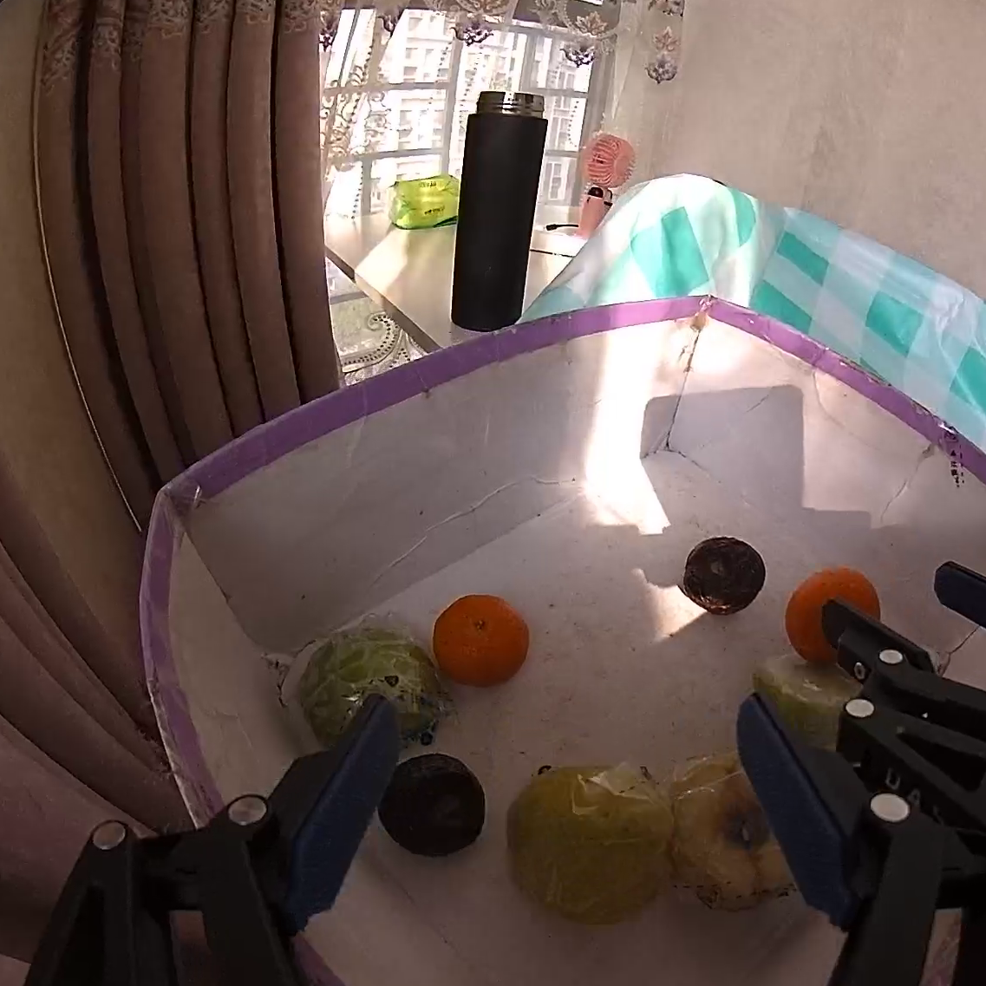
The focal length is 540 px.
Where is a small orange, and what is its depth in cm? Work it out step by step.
Location: (478, 634)
Edge pixels: (432, 640), (528, 640)
Span in pixels = 528 - 432 = 96 px
True span: about 4.1 cm
Depth = focal length * true span / span in pixels = 540 * 4.1 / 96 = 23.1 cm
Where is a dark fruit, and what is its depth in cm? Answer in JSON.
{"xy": [434, 802], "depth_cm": 17.1}
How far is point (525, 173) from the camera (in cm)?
34.2
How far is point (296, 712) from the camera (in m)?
0.208
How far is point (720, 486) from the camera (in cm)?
34.4
